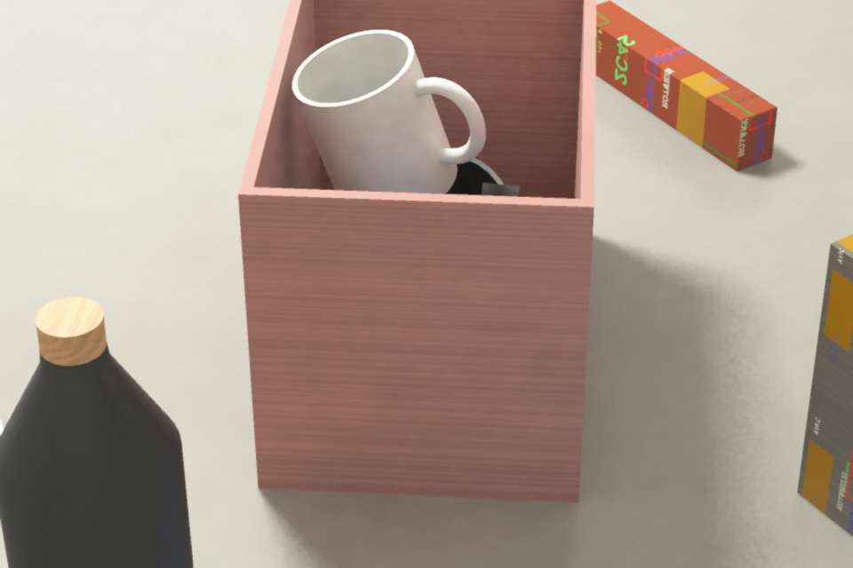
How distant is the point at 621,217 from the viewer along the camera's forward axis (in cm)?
153.5

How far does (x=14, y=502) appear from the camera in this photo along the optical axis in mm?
934

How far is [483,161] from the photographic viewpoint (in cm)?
148.2

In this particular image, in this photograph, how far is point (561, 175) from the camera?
4.869 ft

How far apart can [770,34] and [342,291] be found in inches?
27.48

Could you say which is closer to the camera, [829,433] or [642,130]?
[829,433]

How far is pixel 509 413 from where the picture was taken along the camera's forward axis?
1.239m

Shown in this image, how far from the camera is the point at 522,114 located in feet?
4.780

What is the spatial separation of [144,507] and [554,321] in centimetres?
33.9

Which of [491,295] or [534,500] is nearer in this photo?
[491,295]

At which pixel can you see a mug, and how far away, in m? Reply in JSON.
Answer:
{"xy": [385, 120], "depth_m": 1.262}

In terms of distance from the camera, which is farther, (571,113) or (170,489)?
(571,113)

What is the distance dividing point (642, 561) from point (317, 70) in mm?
369

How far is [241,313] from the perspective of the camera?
143.9 cm

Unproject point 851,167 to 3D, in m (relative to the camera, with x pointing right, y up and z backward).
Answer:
(0.328, 0.090, -1.591)

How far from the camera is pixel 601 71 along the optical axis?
1.697 metres

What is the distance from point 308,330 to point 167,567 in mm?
272

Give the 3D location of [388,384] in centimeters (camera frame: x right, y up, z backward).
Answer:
(-2.3, -6.0, -123.3)
